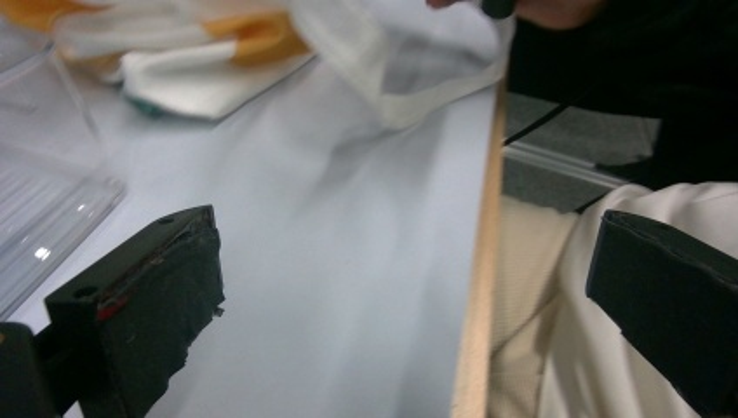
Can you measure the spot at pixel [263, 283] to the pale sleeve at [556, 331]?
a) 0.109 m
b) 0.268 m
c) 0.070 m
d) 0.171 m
d
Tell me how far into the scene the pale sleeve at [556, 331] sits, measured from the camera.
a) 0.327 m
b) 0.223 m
b
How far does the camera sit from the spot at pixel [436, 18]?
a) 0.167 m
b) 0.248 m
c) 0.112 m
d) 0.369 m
d
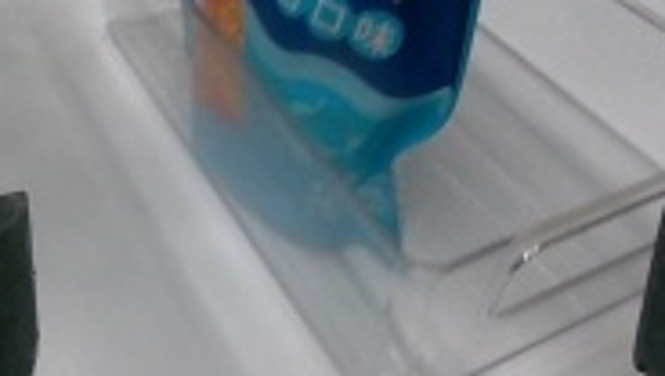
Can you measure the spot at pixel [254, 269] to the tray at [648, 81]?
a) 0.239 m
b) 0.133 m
a
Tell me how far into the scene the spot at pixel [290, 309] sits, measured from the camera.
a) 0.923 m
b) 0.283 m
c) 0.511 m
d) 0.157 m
b
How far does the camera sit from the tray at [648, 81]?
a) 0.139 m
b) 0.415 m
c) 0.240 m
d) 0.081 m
b
